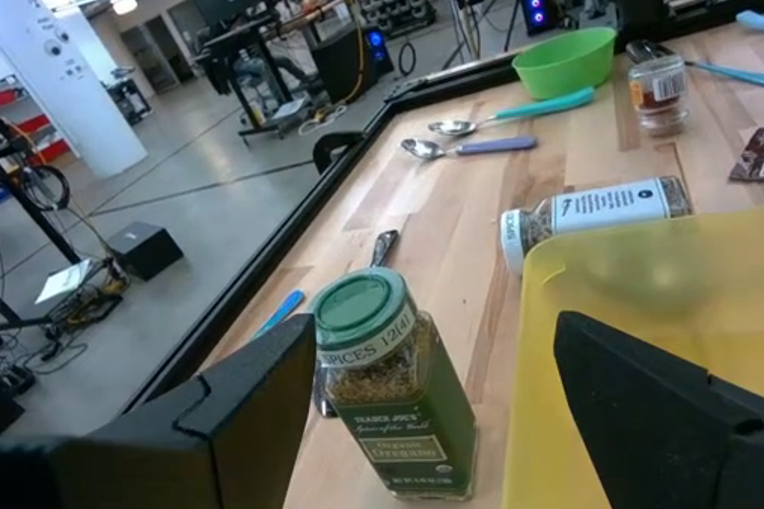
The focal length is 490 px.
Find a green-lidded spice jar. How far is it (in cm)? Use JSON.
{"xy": [392, 384], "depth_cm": 19.3}
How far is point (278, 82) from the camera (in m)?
4.728
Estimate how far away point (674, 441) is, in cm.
6.8
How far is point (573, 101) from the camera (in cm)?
53.3
